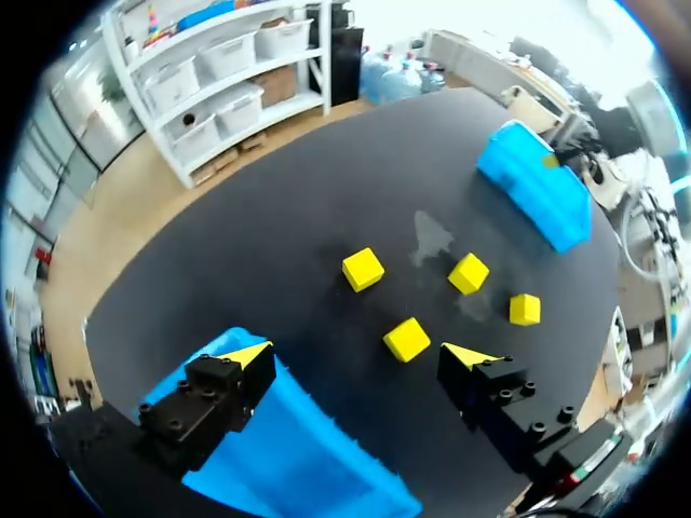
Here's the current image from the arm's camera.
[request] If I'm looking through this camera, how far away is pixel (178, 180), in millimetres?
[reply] 1146 millimetres.
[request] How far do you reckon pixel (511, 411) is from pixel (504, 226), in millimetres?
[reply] 314 millimetres.
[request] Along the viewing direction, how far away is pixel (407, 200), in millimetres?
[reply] 287 millimetres.
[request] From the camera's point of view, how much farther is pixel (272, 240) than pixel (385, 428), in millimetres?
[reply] 66 millimetres.
